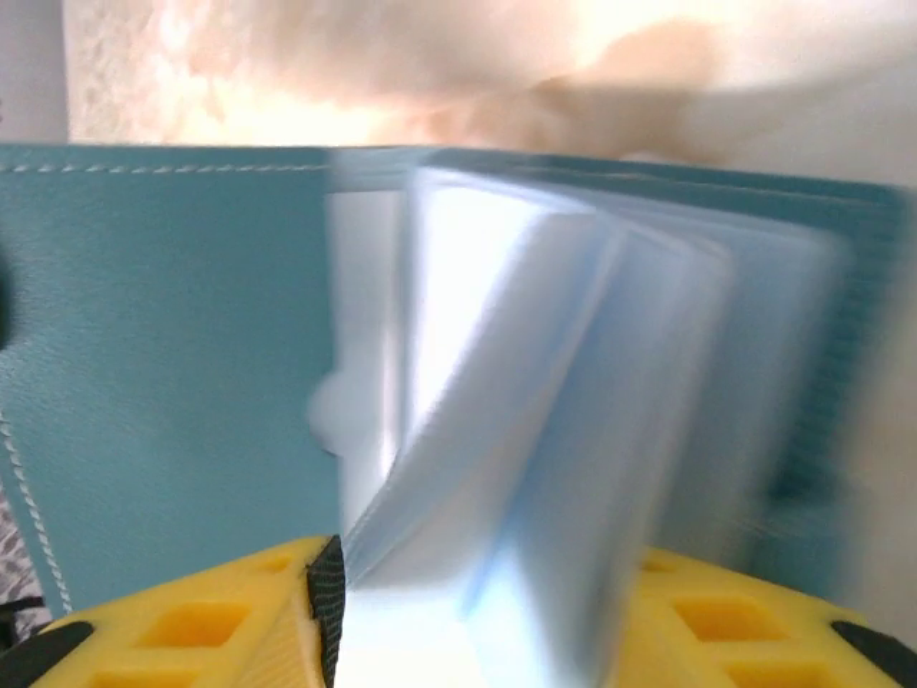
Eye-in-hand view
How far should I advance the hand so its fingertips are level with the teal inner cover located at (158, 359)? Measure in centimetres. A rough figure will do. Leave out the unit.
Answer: 2
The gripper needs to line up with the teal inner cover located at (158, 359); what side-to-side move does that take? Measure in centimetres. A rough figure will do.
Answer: 5 to the left
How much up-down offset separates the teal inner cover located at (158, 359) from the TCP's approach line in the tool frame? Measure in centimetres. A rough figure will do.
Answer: 3 up
